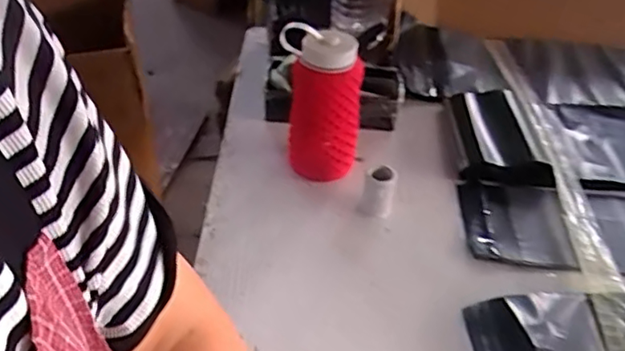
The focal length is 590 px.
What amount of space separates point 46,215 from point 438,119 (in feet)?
2.732

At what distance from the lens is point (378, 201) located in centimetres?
79.3

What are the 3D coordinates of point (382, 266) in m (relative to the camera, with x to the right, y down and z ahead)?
(0.089, 0.116, 0.746)

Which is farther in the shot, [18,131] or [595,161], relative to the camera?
[595,161]

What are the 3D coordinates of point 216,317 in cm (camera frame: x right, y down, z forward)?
(-6.2, 9.1, 37.4)

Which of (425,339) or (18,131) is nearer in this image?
(18,131)

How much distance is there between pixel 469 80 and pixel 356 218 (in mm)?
407

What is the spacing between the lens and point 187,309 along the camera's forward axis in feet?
1.198

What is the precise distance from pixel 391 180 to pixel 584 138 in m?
0.365

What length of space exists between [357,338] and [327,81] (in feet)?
1.066

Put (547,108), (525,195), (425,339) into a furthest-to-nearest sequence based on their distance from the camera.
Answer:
(547,108), (525,195), (425,339)

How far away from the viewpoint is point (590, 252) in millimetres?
743

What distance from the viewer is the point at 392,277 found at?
28.74 inches

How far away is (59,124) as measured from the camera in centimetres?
26.2

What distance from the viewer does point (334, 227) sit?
815mm

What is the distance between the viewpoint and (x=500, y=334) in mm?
651

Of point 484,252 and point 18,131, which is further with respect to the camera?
point 484,252

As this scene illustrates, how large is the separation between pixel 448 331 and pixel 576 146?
427mm

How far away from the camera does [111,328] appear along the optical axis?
1.018 ft

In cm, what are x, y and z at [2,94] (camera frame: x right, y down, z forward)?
(-12.4, -3.2, 23.4)

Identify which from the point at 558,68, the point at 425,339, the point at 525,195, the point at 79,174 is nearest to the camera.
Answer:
the point at 79,174

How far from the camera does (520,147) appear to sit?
2.986ft

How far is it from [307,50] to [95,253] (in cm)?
55.0
